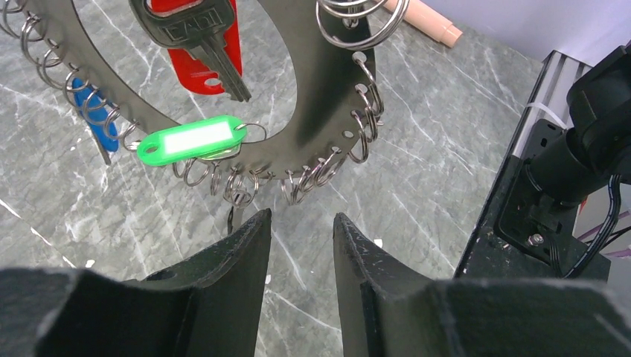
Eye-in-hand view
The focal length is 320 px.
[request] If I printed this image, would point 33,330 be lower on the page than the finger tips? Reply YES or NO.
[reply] YES
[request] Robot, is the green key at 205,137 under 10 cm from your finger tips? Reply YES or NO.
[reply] YES
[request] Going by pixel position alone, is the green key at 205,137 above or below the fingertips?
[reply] above
